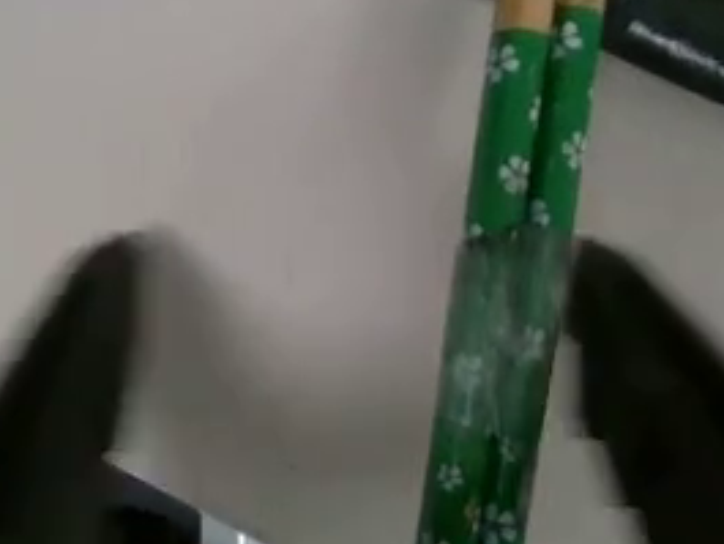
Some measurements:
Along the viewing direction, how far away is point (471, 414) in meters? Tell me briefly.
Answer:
Point (471, 414) is at a depth of 0.103 metres.
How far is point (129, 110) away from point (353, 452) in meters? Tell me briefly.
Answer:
A straight line from point (129, 110) to point (353, 452) would be 0.051 metres long.
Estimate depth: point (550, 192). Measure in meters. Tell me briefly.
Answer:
Looking through the camera, point (550, 192) is about 0.109 metres away.
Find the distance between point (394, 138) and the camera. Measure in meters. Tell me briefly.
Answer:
Looking through the camera, point (394, 138) is about 0.112 metres away.
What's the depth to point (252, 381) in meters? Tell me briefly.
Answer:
Point (252, 381) has a depth from the camera of 0.113 metres.
